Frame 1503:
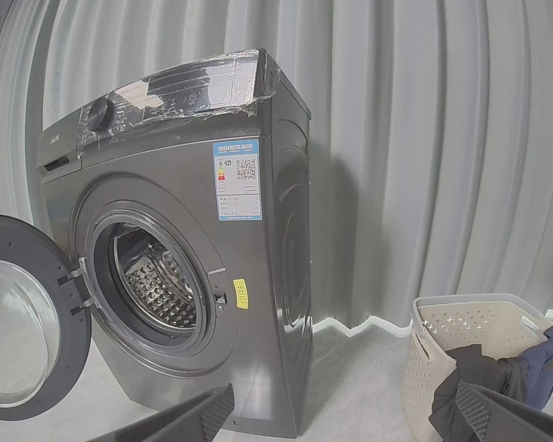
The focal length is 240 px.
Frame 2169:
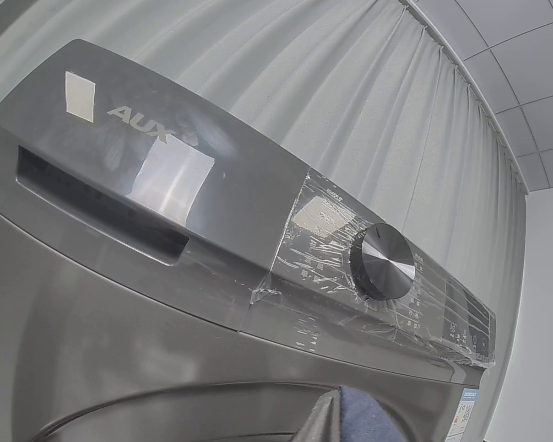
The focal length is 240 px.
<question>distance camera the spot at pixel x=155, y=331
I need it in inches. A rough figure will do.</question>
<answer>5 inches</answer>
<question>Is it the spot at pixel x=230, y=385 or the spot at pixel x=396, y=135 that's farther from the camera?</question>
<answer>The spot at pixel x=396, y=135</answer>
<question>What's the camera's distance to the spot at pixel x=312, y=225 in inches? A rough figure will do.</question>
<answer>6 inches</answer>
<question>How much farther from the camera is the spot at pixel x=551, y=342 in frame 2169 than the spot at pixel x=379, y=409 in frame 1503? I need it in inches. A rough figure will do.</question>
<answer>16 inches</answer>
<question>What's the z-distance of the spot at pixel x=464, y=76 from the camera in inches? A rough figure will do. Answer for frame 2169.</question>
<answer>56 inches</answer>
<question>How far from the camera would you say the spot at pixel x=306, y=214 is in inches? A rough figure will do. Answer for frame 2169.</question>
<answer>6 inches</answer>
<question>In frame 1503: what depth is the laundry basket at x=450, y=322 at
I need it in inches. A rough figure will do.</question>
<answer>20 inches</answer>
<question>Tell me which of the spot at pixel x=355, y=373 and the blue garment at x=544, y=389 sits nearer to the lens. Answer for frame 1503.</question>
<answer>The blue garment at x=544, y=389</answer>
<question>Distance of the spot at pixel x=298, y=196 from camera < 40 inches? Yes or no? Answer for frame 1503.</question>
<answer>Yes</answer>
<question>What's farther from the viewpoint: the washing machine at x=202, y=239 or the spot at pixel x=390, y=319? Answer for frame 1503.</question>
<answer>The spot at pixel x=390, y=319</answer>
